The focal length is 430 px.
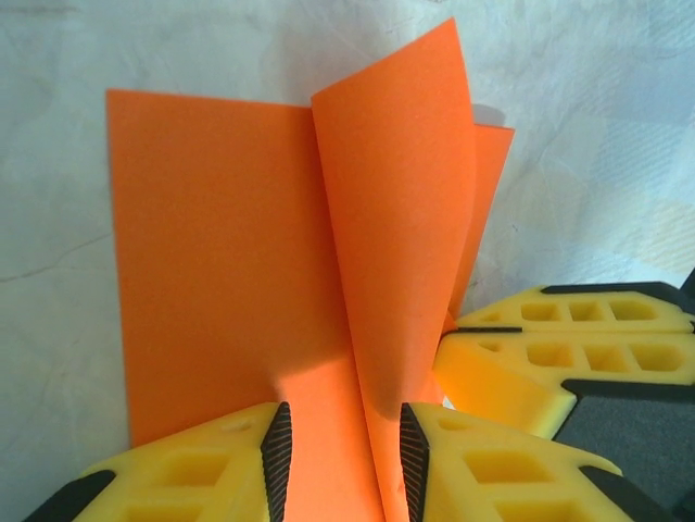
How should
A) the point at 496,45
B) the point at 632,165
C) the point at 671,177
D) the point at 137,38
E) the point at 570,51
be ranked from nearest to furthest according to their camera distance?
1. the point at 137,38
2. the point at 496,45
3. the point at 570,51
4. the point at 632,165
5. the point at 671,177

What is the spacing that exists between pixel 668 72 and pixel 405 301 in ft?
0.590

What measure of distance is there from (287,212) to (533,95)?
3.29 inches

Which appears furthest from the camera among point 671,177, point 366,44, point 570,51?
point 671,177

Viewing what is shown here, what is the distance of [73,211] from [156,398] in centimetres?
3.5

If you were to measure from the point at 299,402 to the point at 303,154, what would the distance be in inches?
2.19

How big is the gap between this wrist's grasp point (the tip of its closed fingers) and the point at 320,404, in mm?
11

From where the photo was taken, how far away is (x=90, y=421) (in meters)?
0.065

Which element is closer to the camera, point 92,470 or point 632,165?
point 92,470

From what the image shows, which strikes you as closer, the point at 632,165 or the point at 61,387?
the point at 61,387

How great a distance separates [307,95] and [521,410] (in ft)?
0.283

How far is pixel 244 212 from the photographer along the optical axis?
7.0cm

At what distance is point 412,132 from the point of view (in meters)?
0.076

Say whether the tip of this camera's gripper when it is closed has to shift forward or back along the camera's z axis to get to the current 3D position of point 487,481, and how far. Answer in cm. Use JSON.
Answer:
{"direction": "back", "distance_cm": 2.1}

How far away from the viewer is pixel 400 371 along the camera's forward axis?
0.101m

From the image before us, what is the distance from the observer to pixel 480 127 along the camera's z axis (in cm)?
10.5

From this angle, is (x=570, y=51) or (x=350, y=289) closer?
(x=350, y=289)

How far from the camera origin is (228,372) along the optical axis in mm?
80

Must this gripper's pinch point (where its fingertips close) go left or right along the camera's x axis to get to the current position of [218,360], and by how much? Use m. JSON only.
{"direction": "left", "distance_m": 0.023}

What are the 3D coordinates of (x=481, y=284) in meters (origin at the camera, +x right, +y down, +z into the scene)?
(0.045, 0.007, 0.137)

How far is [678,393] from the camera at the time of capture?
9.0cm

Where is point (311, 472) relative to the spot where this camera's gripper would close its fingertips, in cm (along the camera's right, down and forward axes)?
(-0.9, 1.9, 1.7)

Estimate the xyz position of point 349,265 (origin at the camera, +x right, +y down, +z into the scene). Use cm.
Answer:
(0.2, 0.1, 8.7)

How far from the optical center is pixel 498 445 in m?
0.070

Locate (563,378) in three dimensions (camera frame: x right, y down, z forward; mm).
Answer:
(52, 27, 99)

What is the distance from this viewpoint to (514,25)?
10.0 centimetres

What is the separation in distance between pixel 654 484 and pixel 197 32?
0.421 ft
